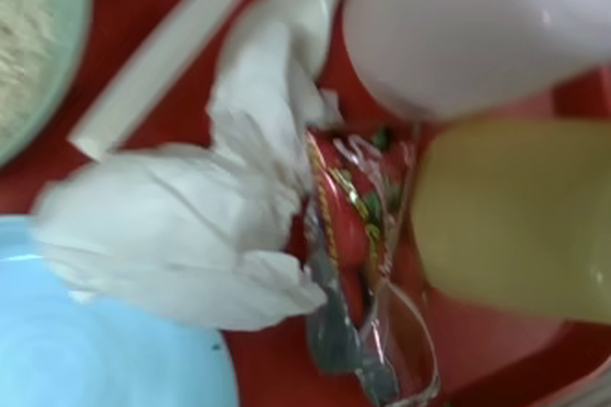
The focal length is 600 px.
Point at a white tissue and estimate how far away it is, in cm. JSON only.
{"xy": [162, 225], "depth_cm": 15.2}
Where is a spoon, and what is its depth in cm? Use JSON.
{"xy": [302, 4], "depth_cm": 20.9}
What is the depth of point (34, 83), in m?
0.19
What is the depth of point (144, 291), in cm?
15.7
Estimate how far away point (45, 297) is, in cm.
20.4
